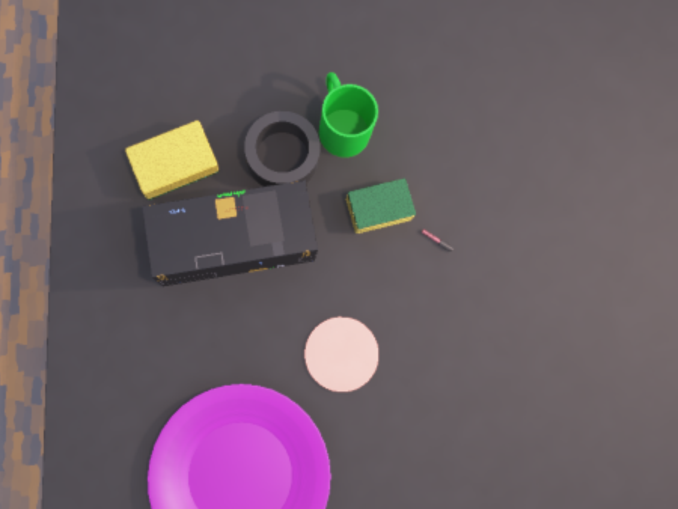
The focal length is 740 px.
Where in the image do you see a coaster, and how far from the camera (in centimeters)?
(341, 354), 103.6 centimeters

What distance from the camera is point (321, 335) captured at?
3.408 feet

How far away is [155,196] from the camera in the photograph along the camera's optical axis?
1051mm

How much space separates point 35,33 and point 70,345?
1263 mm

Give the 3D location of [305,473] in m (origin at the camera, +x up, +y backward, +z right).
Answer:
(-0.295, -0.999, -0.046)

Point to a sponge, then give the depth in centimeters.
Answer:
(380, 205), 104.5 centimeters

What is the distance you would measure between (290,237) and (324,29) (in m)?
0.36

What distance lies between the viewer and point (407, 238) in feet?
3.53

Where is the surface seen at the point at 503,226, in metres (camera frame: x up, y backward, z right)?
(0.041, -1.092, 0.242)

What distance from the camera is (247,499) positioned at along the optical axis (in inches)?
39.10

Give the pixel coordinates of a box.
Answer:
(229, 234)

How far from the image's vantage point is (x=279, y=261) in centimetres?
100.2

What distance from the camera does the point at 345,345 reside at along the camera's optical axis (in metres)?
1.04

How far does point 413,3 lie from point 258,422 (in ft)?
2.21

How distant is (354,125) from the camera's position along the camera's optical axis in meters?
1.10

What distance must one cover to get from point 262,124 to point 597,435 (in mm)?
642

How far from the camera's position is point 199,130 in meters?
1.04
